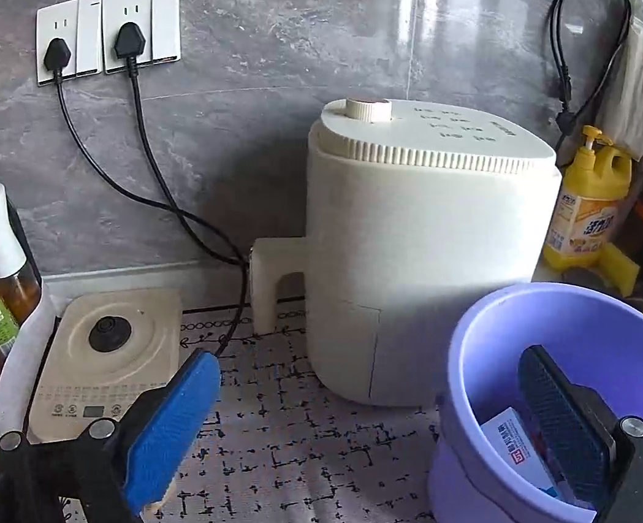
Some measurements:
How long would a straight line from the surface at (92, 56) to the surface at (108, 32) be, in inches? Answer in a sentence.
A straight line from the surface at (92, 56) to the surface at (108, 32) would be 1.2 in long.
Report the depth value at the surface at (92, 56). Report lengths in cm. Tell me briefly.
The surface at (92, 56) is at a depth of 30.0 cm.
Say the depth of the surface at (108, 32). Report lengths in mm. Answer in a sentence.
Relative to the camera, the surface at (108, 32) sits at a depth of 294 mm.
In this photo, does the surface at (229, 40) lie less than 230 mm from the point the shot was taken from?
nope
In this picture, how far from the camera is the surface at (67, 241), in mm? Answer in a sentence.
In camera coordinates, the surface at (67, 241) has a depth of 417 mm.
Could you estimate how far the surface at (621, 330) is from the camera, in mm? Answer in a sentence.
Measured from the camera, the surface at (621, 330) is 223 mm away.
